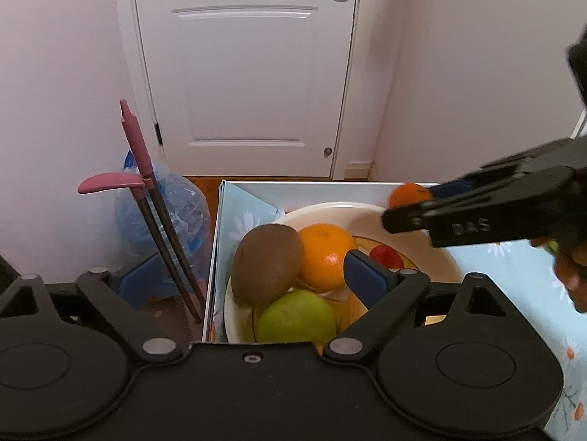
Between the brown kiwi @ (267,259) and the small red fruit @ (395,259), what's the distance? 4.6 in
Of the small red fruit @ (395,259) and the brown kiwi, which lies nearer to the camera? the brown kiwi
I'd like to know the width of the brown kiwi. 1.8 in
